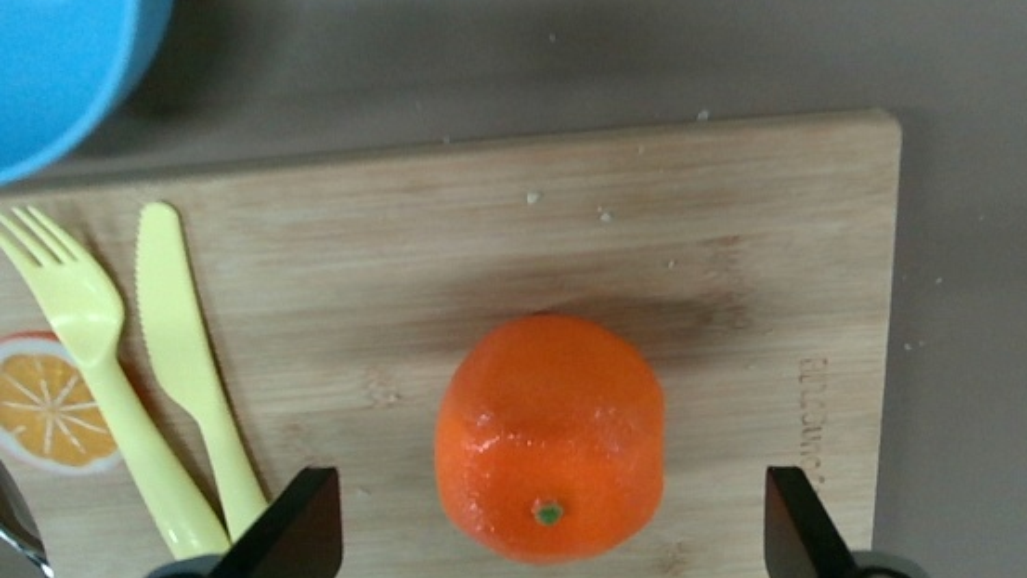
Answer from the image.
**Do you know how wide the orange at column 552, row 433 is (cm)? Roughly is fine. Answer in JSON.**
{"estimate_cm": 7}

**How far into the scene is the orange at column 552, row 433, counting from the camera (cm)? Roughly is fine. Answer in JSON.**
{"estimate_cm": 20}

